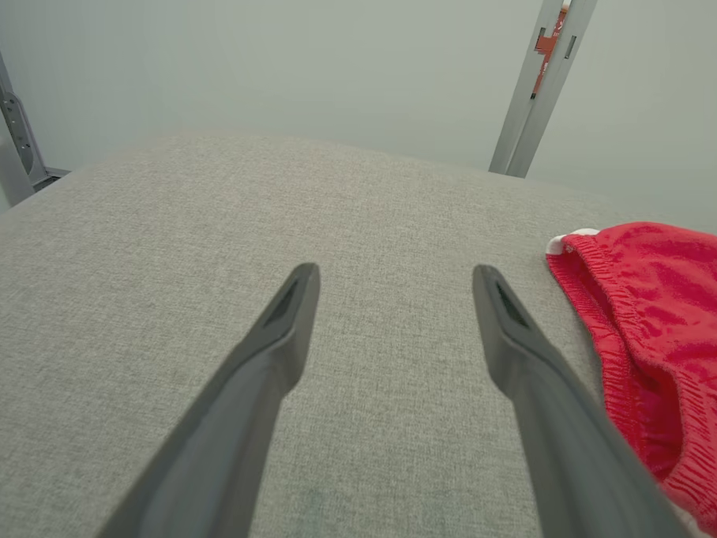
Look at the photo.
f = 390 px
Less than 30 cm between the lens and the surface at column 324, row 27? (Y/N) N
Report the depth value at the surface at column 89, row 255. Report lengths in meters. 0.256 m
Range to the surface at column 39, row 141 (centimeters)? 85.2 cm
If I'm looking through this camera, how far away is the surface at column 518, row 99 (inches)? 25.6 in
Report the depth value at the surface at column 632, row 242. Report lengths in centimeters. 25.3 cm
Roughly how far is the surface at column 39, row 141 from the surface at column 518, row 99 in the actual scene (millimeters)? 1001 mm
